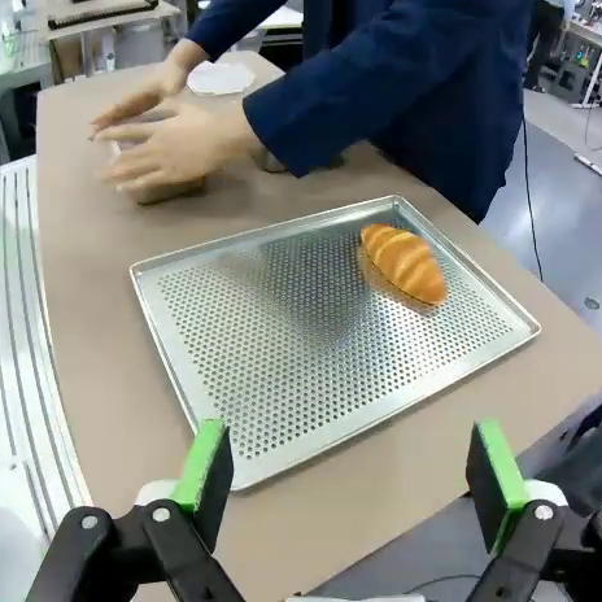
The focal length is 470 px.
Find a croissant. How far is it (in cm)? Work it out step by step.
Position in the image: (405, 260)
Endpoints: (388, 280), (425, 242)
Span in the image = √((425 - 388)² + (280 - 242)²) = 53 px
Physical span ≈ 6.5 cm
Depth = focal length × physical span / span in the image = 470 × 6.5 / 53 = 57.6 cm
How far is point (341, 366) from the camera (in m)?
0.481
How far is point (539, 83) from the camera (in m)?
4.278
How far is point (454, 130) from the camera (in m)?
0.709
